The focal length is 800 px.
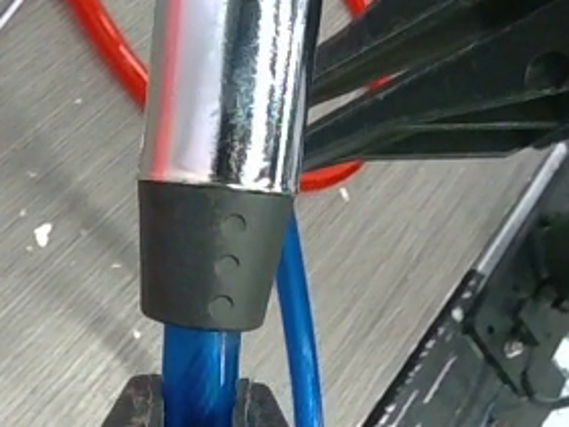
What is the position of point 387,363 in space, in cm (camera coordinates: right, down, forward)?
(5.8, 8.6, 45.4)

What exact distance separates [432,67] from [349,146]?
29 mm

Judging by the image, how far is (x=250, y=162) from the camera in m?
0.11

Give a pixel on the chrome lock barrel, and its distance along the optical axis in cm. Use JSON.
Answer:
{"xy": [231, 39], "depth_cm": 10.9}

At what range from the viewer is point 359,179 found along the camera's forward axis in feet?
1.55

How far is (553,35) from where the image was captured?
17.5 cm

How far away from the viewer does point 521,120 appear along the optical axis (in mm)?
211

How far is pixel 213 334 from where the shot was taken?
119 millimetres

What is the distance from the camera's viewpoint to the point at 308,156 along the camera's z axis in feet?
0.69

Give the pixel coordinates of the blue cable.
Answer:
(205, 423)

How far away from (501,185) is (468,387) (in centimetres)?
14.4

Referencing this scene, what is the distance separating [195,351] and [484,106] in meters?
0.10

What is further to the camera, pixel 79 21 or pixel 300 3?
pixel 79 21

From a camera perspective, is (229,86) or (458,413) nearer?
(229,86)

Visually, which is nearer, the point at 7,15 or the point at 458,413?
the point at 7,15

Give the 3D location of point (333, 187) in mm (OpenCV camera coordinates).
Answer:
(27, -14, 460)

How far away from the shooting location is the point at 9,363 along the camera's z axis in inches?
12.64

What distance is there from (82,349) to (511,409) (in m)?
0.29

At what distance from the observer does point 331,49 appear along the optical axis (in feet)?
0.67
